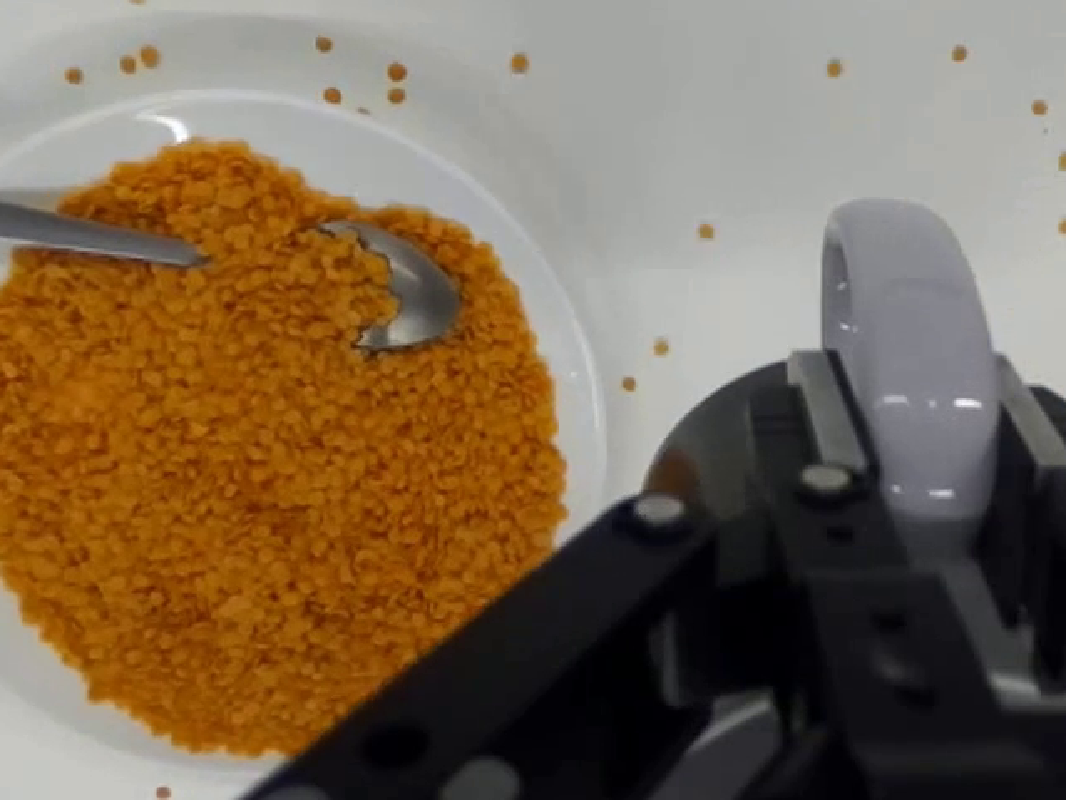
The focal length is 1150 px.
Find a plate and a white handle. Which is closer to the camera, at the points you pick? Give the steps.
Plate: pixel (353, 159), depth ≈ 29.7 cm
White handle: pixel (904, 330), depth ≈ 15.0 cm
Depths: 15.0 < 29.7
Closer to the camera: white handle
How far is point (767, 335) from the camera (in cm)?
32.3
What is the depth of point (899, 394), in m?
0.14
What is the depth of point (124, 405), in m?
0.30
